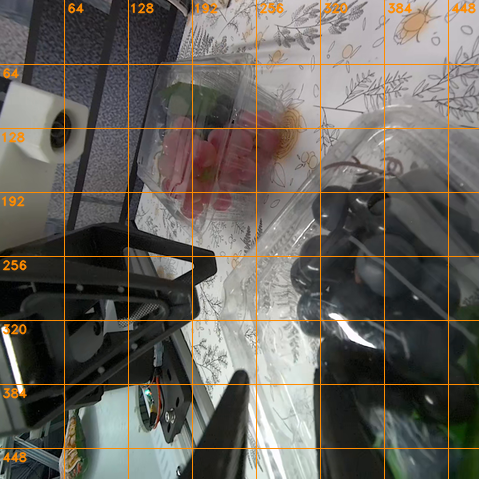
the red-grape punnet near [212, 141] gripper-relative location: Left by 5 cm, up by 3 cm, forward by 16 cm.
